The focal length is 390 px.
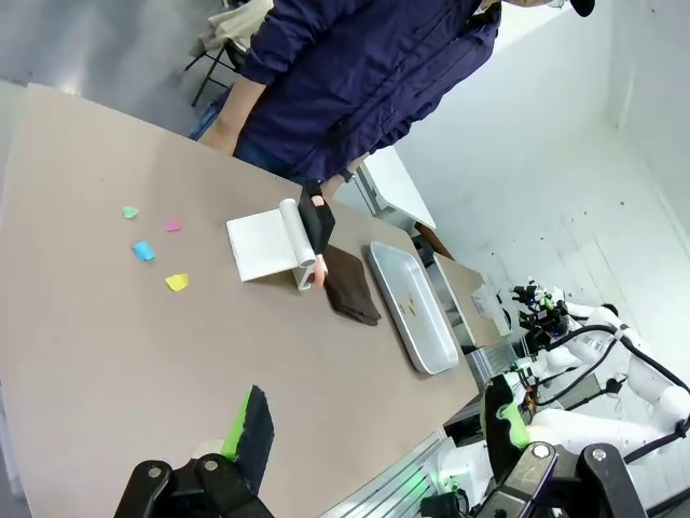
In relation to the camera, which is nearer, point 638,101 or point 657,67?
point 657,67

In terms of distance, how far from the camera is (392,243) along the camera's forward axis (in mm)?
1163

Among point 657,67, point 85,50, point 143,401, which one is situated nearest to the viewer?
point 143,401

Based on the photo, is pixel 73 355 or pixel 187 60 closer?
pixel 73 355

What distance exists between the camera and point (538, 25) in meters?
1.90

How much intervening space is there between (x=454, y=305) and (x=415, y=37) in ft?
5.66

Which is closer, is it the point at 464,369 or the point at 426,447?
the point at 426,447

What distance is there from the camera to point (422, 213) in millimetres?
1730

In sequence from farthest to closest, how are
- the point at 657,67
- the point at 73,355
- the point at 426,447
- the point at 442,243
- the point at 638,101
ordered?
1. the point at 442,243
2. the point at 638,101
3. the point at 657,67
4. the point at 426,447
5. the point at 73,355

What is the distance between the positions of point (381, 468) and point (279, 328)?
0.28m

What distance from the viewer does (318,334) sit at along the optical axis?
0.63 m

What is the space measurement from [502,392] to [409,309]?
2.944ft

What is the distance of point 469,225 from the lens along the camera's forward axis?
397.3 cm

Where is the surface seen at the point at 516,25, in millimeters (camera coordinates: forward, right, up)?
(1907, 1043, 1452)

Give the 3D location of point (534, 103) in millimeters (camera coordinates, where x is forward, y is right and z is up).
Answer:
(2721, 1523, 1301)

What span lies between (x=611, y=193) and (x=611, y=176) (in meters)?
0.17

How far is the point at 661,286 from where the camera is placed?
274.7cm

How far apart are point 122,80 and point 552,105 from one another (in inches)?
124.39

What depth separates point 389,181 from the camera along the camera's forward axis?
5.126 ft

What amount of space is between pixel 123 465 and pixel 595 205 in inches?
155.81

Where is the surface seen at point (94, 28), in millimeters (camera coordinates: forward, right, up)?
(1712, -1523, 1431)

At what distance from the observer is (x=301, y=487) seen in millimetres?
430

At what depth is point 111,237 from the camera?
1.283 feet
